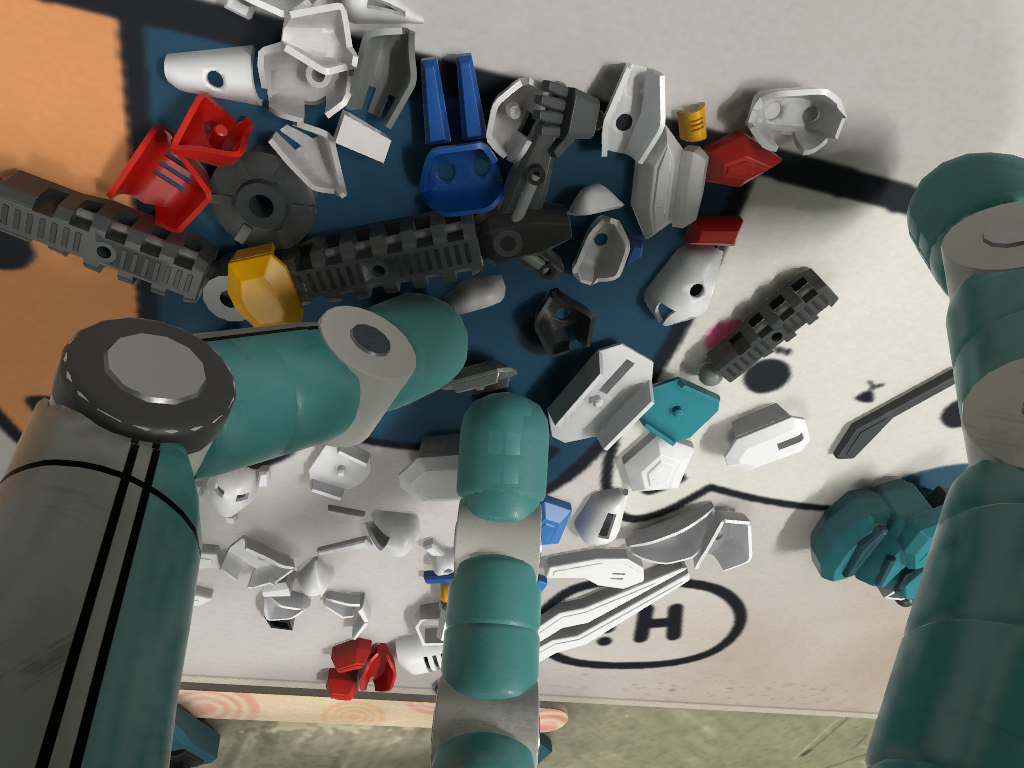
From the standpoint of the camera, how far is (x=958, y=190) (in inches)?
3.95

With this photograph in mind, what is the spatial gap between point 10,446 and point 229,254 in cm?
6.9

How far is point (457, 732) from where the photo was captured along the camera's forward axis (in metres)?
0.113

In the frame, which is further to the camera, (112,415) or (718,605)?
(718,605)

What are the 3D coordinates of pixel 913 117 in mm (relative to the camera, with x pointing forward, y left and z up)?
(118, -69, 46)

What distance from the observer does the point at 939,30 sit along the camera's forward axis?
110 millimetres

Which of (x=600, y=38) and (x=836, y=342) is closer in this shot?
(x=600, y=38)

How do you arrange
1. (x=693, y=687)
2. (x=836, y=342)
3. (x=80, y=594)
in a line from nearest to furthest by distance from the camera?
(x=80, y=594) < (x=836, y=342) < (x=693, y=687)

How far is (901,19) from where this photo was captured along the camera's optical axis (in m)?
0.109

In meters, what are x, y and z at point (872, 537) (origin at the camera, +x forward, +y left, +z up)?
(0.164, -0.087, -0.037)

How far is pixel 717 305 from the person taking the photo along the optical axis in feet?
0.452

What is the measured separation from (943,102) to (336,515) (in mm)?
148

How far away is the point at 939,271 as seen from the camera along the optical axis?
10.0 cm

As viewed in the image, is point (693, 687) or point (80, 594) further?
point (693, 687)

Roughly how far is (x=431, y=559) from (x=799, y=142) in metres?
0.124

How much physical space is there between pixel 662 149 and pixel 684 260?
22mm

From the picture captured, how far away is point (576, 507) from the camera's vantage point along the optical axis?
0.556 feet

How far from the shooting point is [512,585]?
125mm

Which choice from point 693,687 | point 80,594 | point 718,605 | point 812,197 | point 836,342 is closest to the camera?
point 80,594

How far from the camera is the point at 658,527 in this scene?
17.3cm

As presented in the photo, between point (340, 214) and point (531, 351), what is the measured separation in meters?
0.046

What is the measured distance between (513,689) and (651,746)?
0.169 m

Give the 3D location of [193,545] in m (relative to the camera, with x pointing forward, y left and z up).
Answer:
(0.068, 0.032, -0.016)
